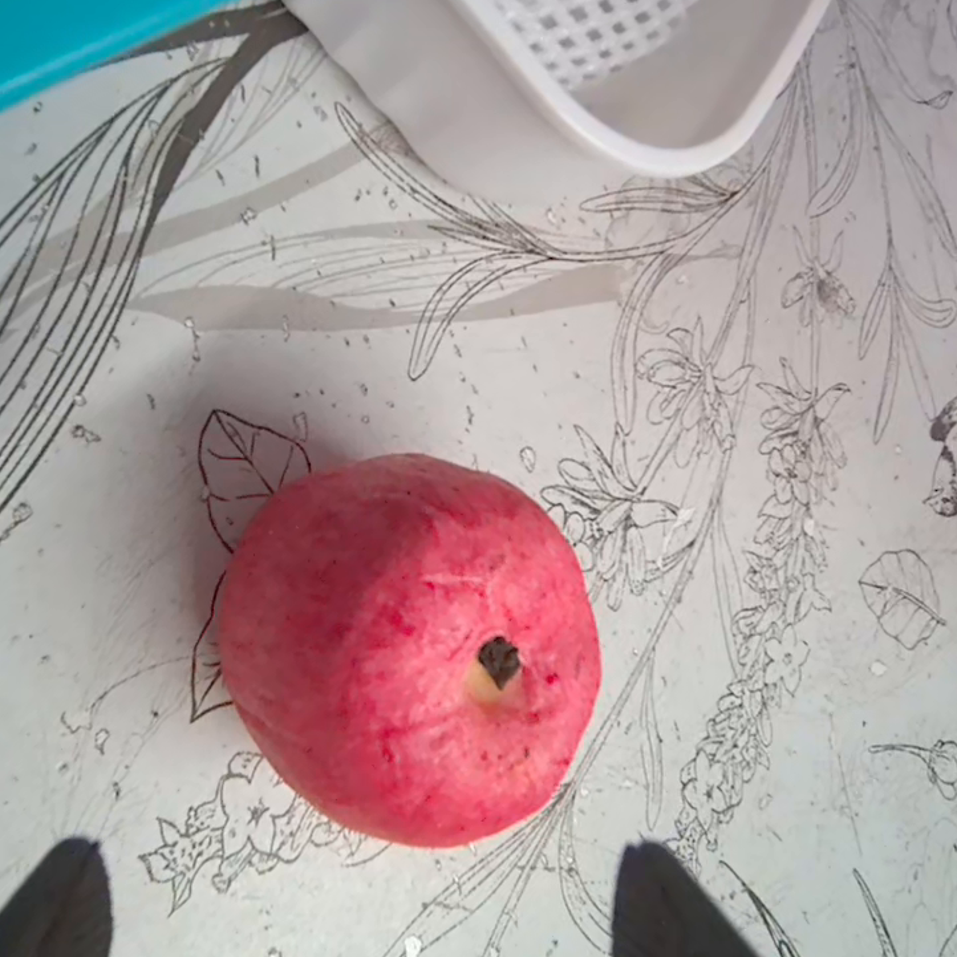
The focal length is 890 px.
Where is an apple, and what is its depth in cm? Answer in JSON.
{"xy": [406, 625], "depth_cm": 15.4}
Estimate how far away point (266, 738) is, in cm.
17.5
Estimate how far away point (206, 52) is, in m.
0.23
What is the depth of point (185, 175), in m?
0.22
